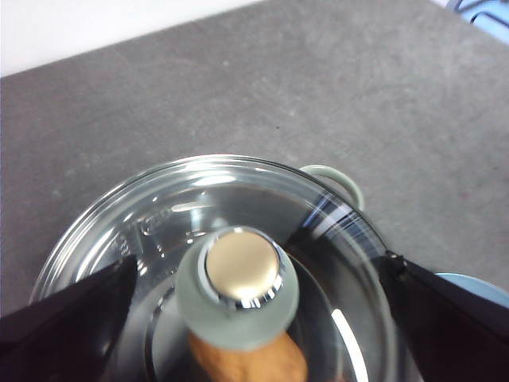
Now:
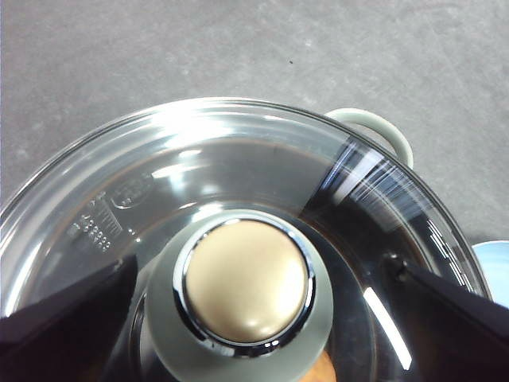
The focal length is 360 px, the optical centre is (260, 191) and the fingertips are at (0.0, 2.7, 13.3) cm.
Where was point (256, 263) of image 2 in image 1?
[249, 257]
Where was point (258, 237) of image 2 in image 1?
[251, 242]
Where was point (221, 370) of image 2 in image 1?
[224, 325]
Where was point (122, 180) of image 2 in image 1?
[150, 211]
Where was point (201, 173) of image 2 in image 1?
[207, 210]
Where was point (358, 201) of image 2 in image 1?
[324, 234]
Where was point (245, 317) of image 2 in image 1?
[241, 285]
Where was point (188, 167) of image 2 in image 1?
[197, 205]
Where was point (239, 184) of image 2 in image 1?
[236, 219]
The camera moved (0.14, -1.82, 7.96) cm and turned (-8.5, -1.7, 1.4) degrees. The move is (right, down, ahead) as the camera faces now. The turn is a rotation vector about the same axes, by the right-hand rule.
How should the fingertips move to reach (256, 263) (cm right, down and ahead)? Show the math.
Same point in image 1: (249, 257)
Lens distortion: small
With the camera's turn undone = (249, 257) rotated by (8.5, 1.7, -1.4) degrees = (261, 203)
Shift in y = 203 - 263 = -60 px
Pixels from centre = 203 - 191 = 12 px
Depth = (focal length * move down - pixels from centre * move ahead) / shift = (360 * (-1.82) - 12 * 7.96) / (-60) = (-655.2 - 95.52) / (-60) = -750.72 / (-60) = 12.5 cm
Right of the camera = (x - centre x) * depth / focal length = (256 - 260) * 12.5 / 360 = -0.1 cm
Down from the camera = (y - centre y) * depth / focal length = (263 - 191) * 12.5 / 360 = 2.5 cm
Offset = (right, down, depth) - fingertips = (-0.1, 2.5, 12.5) - (0.0, 2.7, 13.3) = (-0.1, -0.2, -0.8) cm
Between the fingers? yes
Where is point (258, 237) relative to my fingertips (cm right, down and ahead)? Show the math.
Same point in image 1: (251, 242)
Lens distortion: small
With the camera's turn undone = (251, 242) rotated by (8.5, 1.7, -1.4) degrees = (262, 188)
Shift in y = 188 - 237 = -49 px
Pixels from centre = 188 - 191 = -3 px
Depth = (focal length * move down - pixels from centre * move ahead) / shift = (360 * (-1.82) - (-3) * 7.96) / (-49) = (-655.2 - (-23.88)) / (-49) = -631.32 / (-49) = 12.9 cm
Right of the camera = (x - centre x) * depth / focal length = (258 - 260) * 12.9 / 360 = -0.1 cm
Down from the camera = (y - centre y) * depth / focal length = (237 - 191) * 12.9 / 360 = 1.6 cm
Offset = (right, down, depth) - fingertips = (-0.1, 1.6, 12.9) - (0.0, 2.7, 13.3) = (-0.1, -1.1, -0.4) cm
Between the fingers? maybe
